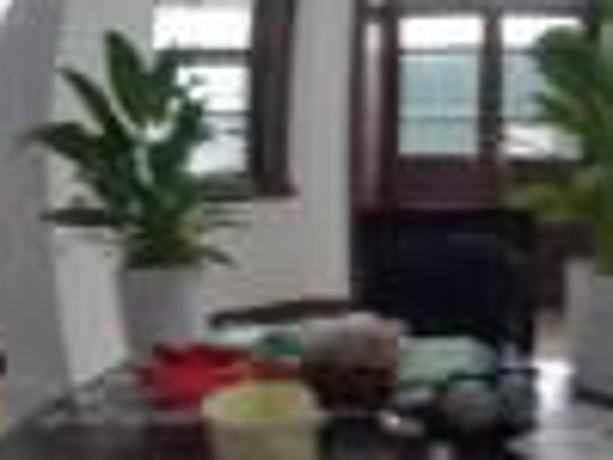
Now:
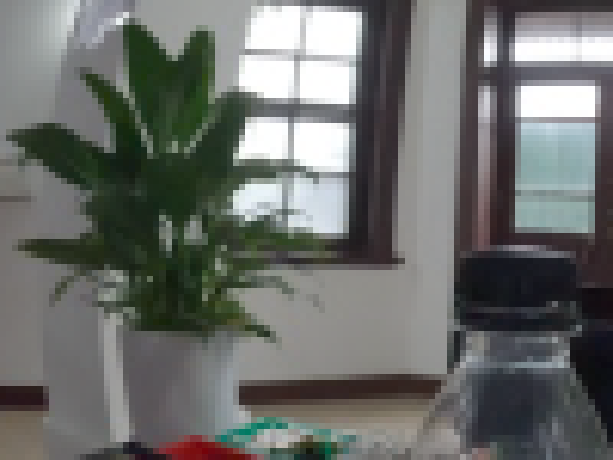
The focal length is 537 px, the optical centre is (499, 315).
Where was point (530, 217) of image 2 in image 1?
[415, 142]
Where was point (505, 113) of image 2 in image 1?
[391, 46]
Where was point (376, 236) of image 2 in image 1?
[272, 170]
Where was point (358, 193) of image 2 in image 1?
[254, 130]
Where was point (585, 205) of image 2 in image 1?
[469, 128]
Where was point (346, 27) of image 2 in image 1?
out of view
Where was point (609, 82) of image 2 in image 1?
[493, 14]
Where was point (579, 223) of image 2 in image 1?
[463, 145]
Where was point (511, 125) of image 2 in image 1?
[397, 57]
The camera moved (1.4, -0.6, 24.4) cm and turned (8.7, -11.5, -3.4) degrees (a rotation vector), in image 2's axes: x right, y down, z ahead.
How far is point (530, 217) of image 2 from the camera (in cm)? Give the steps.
In image 1: (415, 142)
Lens distortion: too large to triangulate
Depth ≈ 362.5 cm
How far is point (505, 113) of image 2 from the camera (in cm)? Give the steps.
In image 1: (391, 46)
Lens distortion: too large to triangulate
Depth ≈ 353.5 cm
